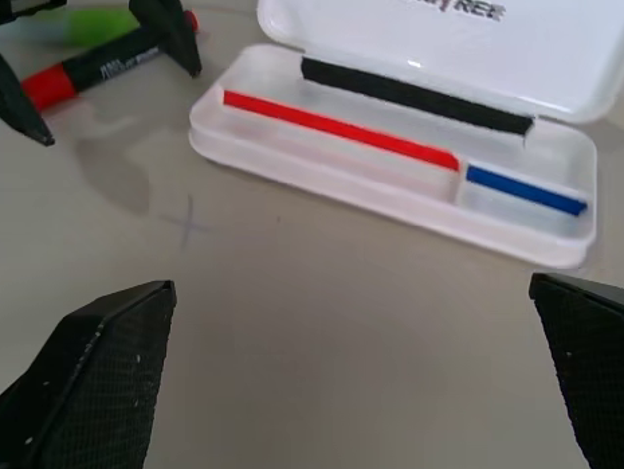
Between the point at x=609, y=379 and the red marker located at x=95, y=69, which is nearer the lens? The point at x=609, y=379
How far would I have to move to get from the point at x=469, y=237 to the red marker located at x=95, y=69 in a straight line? 216 millimetres
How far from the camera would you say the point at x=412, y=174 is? 266 millimetres
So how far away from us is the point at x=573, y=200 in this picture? 251 millimetres
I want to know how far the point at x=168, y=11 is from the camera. 263 millimetres
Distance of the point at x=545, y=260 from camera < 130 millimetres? Nope
